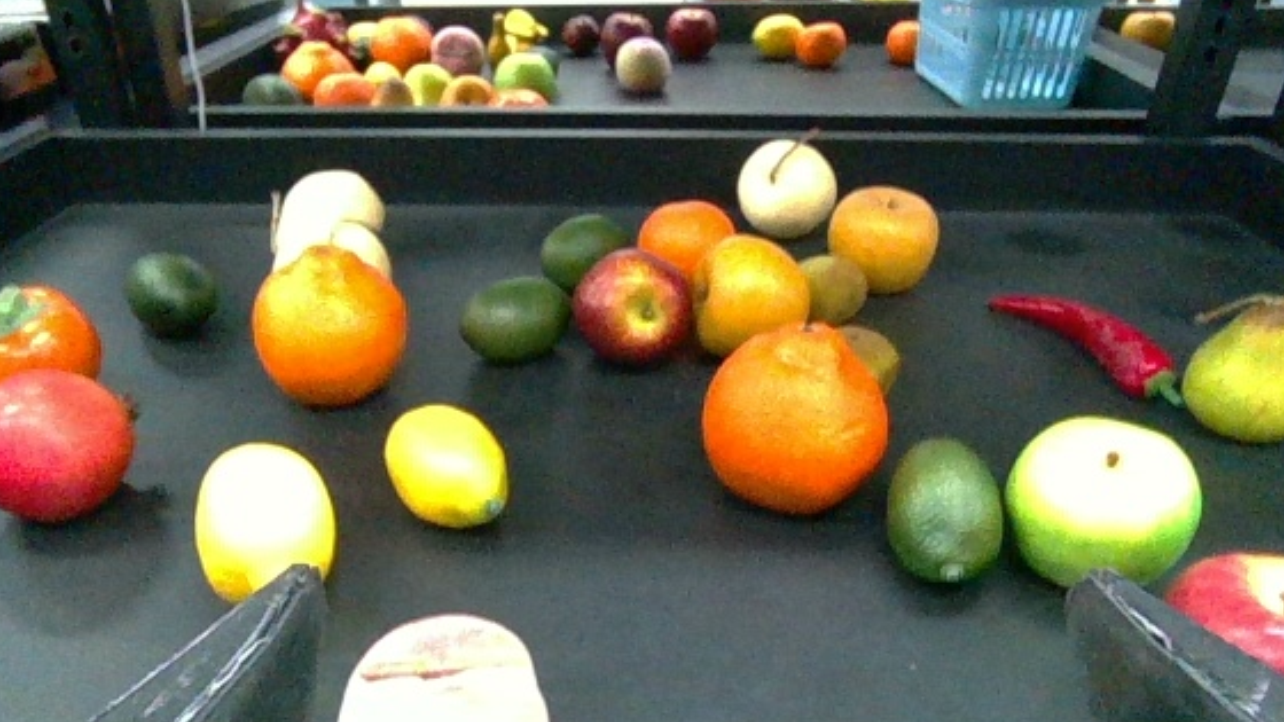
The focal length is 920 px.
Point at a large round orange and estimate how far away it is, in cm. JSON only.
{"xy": [329, 326], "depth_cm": 58.5}
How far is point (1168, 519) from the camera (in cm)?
42.5
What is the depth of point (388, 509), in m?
0.525
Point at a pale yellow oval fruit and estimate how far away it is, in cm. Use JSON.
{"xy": [264, 519], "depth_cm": 44.0}
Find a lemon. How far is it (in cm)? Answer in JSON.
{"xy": [448, 461], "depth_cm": 49.1}
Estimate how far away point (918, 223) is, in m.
0.747
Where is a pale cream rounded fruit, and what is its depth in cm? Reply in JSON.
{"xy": [443, 707], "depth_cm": 33.4}
